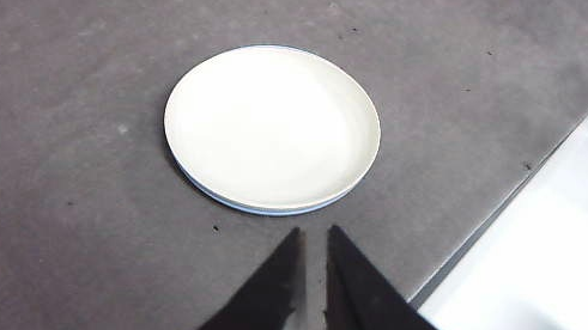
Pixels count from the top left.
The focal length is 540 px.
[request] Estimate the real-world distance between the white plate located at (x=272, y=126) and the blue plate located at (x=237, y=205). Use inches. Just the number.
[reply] 3.7
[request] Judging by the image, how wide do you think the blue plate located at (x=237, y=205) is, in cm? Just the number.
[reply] 20.7
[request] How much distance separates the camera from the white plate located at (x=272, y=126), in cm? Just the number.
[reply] 53.7
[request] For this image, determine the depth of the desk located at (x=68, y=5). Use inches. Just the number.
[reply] 23.8
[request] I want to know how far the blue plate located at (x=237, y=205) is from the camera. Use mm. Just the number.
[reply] 480
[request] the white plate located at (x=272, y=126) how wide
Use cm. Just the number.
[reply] 20.7
